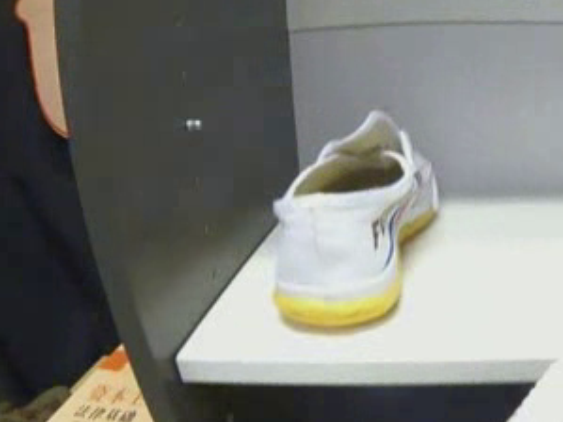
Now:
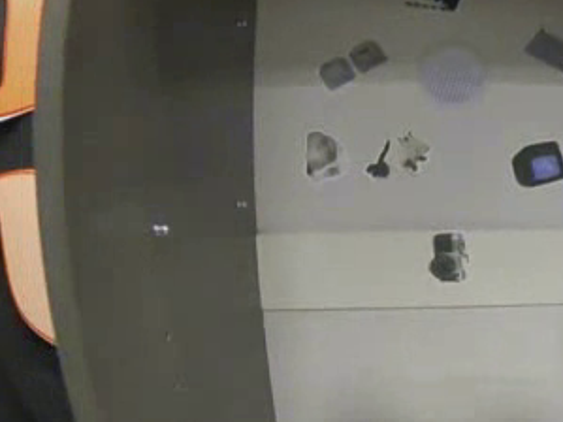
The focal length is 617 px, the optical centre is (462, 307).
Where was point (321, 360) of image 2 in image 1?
[350, 94]
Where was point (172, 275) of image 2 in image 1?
out of view
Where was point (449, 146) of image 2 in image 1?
out of view
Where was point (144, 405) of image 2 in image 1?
[137, 22]
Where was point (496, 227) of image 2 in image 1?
out of view
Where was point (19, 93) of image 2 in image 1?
out of view
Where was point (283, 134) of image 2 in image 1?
out of view
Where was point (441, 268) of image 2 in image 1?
out of view
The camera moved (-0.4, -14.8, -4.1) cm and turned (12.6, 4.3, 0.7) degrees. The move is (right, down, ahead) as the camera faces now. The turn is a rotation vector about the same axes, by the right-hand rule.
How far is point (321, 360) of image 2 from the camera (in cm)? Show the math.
Same point in image 1: (350, 94)
Lens distortion: too large to triangulate
Depth by eye ≈ 54.3 cm
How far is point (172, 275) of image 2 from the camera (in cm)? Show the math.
Same point in image 1: out of view, so can't triangulate
Depth by eye ≈ 31.7 cm
